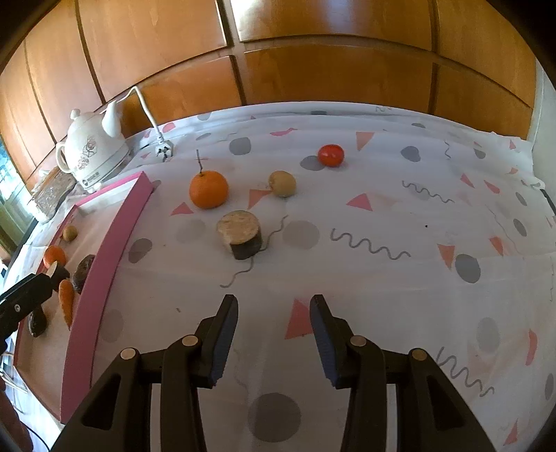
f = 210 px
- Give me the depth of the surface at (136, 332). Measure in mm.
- Looks like 130 mm.
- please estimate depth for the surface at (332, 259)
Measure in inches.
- The camera is 6.2 in from the surface at (332, 259).
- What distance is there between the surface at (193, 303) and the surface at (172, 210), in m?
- 0.119 m
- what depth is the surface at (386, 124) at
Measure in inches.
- Approximately 11.3 in.
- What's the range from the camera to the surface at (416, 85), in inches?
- Its depth is about 10.1 in.
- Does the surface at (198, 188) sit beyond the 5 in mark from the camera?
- yep
